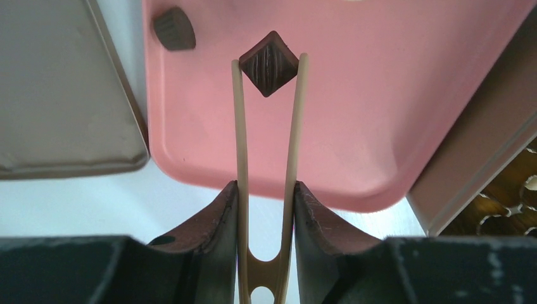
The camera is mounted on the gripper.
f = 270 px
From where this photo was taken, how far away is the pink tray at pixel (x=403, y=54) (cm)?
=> 18.1 cm.
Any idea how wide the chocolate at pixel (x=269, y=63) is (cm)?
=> 2.2 cm.
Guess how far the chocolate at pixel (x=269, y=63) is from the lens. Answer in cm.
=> 12.1 cm.
